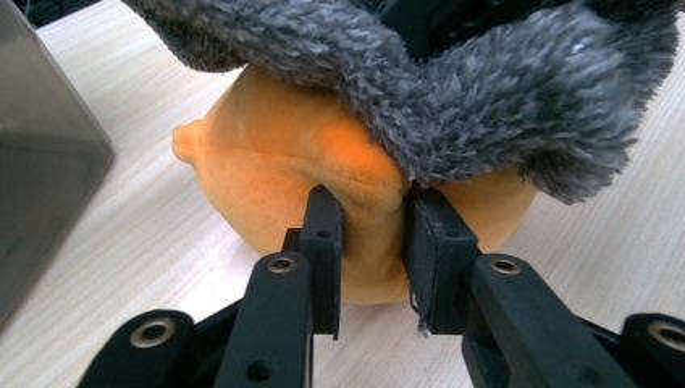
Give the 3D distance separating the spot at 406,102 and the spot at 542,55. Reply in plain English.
3.0 centimetres
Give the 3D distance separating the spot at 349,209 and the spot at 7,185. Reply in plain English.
17.8 centimetres
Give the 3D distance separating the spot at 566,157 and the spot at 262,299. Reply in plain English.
7.4 centimetres
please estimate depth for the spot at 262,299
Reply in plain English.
Around 6.0 centimetres.
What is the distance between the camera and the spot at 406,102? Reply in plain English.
It's roughly 8.6 centimetres from the lens.
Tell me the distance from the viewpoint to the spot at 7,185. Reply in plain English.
It's 16.5 centimetres away.
